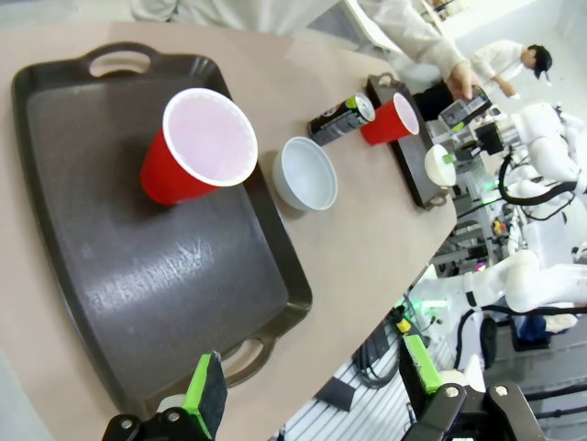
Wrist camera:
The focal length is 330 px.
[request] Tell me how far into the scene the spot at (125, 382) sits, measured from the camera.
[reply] Estimated at 28.2 centimeters.
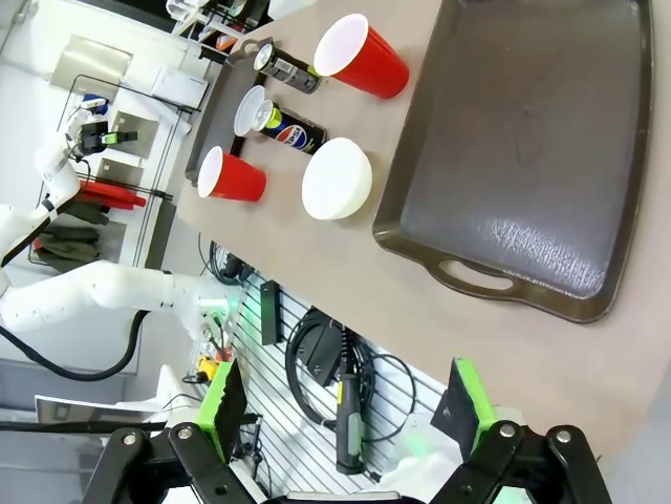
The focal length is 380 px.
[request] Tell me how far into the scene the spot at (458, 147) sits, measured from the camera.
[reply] Estimated at 40.7 centimeters.
